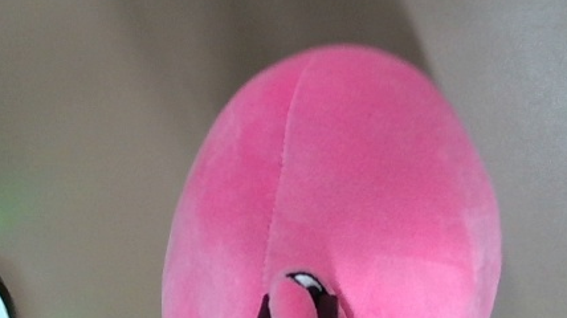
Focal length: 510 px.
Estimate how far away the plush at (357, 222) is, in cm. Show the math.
Physical span: about 14.1 cm
Edges: (162, 317), (481, 163)
Apparent span = sqrt((481 - 162)^2 + (317 - 163)^2) = 354 px
Distance from the camera = focal length * physical span / apparent span = 510 * 14.1 / 354 = 20.3 cm
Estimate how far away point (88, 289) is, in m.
0.508
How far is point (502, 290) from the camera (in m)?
0.402
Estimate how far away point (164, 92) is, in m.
0.431
